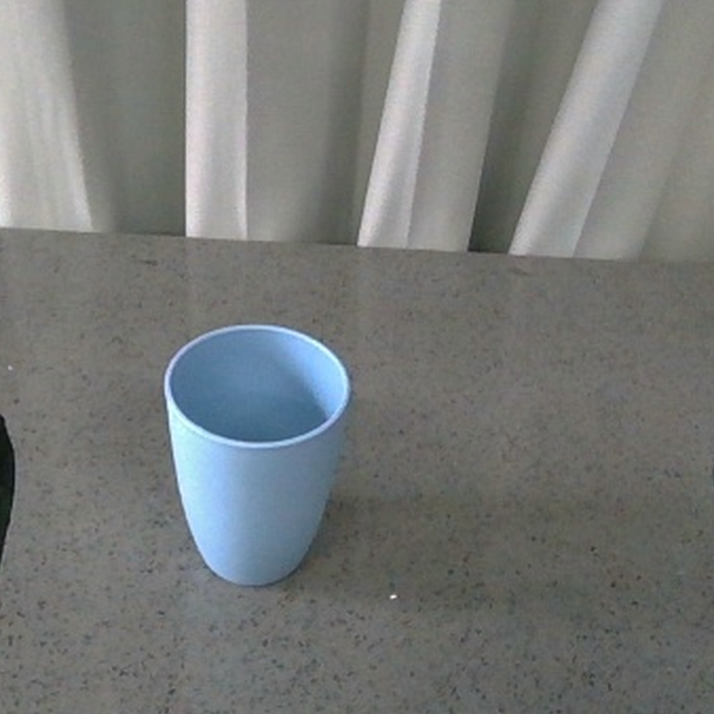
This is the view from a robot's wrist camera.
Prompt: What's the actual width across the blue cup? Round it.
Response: Approx. 7 cm

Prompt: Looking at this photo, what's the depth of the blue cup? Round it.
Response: Approx. 33 cm

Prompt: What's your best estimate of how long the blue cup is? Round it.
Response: Approx. 12 cm

